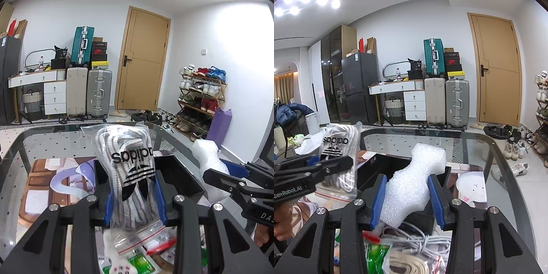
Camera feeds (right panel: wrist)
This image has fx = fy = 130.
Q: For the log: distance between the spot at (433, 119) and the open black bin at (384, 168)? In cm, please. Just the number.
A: 179.4
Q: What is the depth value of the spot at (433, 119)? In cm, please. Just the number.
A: 200.5
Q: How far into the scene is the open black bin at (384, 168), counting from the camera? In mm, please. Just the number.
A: 295
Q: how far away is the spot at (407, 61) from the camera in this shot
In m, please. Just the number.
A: 2.078
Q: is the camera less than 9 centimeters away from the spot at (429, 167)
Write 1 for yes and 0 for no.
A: 0
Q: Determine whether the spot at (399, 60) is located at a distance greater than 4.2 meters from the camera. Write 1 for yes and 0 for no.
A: 0
